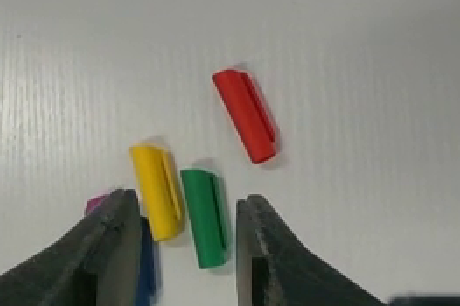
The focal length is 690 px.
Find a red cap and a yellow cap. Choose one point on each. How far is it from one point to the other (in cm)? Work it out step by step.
Red cap: pixel (236, 86), depth ~ 28.9 cm
Yellow cap: pixel (154, 165), depth ~ 29.2 cm
Offset in the image plane ~ 4.8 cm
Depth offset = 29.2 - 28.9 = 0.3 cm
Straight-line distance = sqrt(offset in the image plane**2 + depth offset**2) = sqrt(4.8**2 + 0.3**2) = 4.8 cm
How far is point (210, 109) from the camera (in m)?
0.30
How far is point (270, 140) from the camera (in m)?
0.28
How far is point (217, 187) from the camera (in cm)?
29.0
